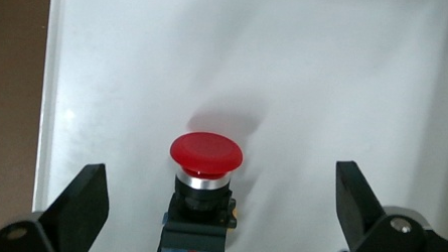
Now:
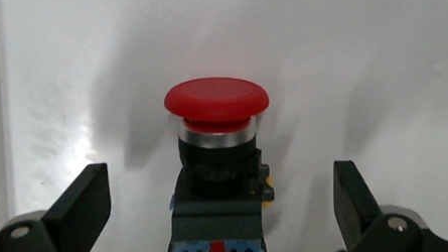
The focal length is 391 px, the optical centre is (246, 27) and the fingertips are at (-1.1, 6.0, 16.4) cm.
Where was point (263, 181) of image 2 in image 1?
[230, 213]
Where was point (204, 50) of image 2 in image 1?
[202, 112]
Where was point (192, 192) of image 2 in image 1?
[179, 215]
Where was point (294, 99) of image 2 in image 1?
[261, 155]
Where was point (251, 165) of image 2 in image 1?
[223, 202]
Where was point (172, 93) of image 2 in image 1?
[176, 145]
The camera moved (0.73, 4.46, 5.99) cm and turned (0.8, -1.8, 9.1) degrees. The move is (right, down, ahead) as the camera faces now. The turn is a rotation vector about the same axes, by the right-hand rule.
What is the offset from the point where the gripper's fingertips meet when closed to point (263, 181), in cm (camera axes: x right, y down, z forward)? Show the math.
In image 1: (230, 213)
Lens distortion: small
Without the rotation = (230, 213) rotated by (-0.8, 1.8, -9.1) degrees = (272, 219)
Disparity in y = 219 − 181 = 38 px
Pixels from centre = 219 − 27 = 192 px
Depth = (focal length × move down − pixels from centre × move ahead) ÷ disparity = (391 × 4.46 − 192 × 5.99) ÷ 38 = (1743.86 − 1150.08) ÷ 38 = 593.78 ÷ 38 = 15.6 cm
Right of the camera = (x − centre x) × depth ÷ focal length = (263 − 246) × 15.6 ÷ 391 = 0.7 cm
Down from the camera = (y − centre y) × depth ÷ focal length = (181 − 27) × 15.6 ÷ 391 = 6.1 cm
Offset = (right, down, depth) − fingertips = (0.7, 6.1, 15.6) − (-1.1, 6.0, 16.4) = (1.8, 0.1, -0.8) cm
Between the fingers? yes
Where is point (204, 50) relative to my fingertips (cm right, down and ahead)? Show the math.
In image 1: (202, 112)
Lens distortion: small
Without the rotation = (202, 112) rotated by (-0.8, 1.8, -9.1) degrees = (229, 122)
Disparity in y = 122 − 50 = 72 px
Pixels from centre = 122 − 27 = 95 px
Depth = (focal length × move down − pixels from centre × move ahead) ÷ disparity = (391 × 4.46 − 95 × 5.99) ÷ 72 = (1743.86 − 569.05) ÷ 72 = 1174.81 ÷ 72 = 16.3 cm
Right of the camera = (x − centre x) × depth ÷ focal length = (204 − 246) × 16.3 ÷ 391 = -1.8 cm
Down from the camera = (y − centre y) × depth ÷ focal length = (50 − 27) × 16.3 ÷ 391 = 1.0 cm
Offset = (right, down, depth) − fingertips = (-1.8, 1.0, 16.3) − (-1.1, 6.0, 16.4) = (-0.7, -5.0, -0.1) cm
Between the fingers? no
